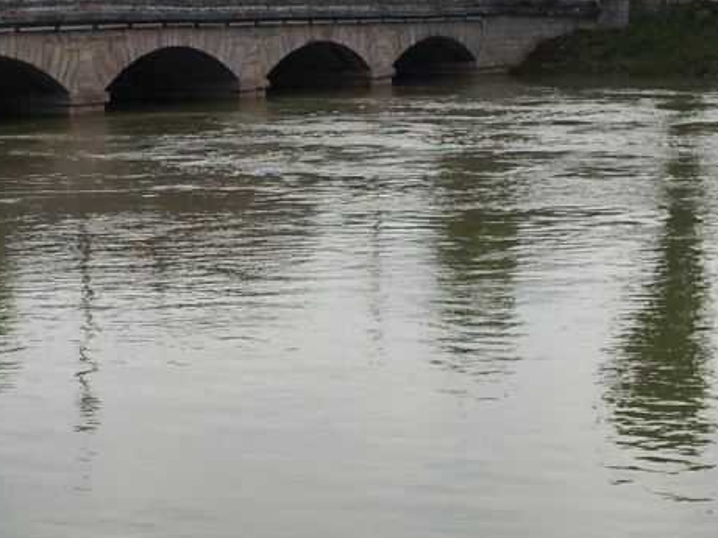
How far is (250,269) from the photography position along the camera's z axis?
735 inches

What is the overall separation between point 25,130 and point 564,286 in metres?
20.1

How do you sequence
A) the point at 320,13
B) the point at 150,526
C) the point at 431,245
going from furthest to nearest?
1. the point at 320,13
2. the point at 431,245
3. the point at 150,526

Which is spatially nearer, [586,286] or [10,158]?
[586,286]

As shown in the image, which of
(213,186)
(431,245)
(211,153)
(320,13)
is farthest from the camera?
(320,13)

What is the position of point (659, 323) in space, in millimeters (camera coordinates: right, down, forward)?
(2225, 410, 15841)

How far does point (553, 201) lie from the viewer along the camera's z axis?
24258 mm

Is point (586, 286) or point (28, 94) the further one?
point (28, 94)

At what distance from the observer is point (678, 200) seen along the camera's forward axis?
80.2 feet

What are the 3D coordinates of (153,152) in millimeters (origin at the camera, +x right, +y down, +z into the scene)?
(-3060, -1751, 31291)

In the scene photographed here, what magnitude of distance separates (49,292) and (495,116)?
23.1 metres

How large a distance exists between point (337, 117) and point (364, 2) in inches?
389

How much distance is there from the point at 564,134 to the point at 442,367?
69.1 ft

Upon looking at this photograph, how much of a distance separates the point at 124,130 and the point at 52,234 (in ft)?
49.2

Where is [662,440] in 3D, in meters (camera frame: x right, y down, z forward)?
(1.70, 0.97, 11.94)

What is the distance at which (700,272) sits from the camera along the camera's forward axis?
18.6 metres

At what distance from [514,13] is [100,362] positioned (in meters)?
43.5

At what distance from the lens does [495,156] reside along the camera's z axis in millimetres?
30500

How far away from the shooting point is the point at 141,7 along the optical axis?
1573 inches

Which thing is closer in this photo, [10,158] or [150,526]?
[150,526]

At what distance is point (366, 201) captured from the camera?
24299mm

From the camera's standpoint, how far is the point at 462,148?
105 feet

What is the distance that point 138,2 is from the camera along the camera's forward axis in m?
39.9
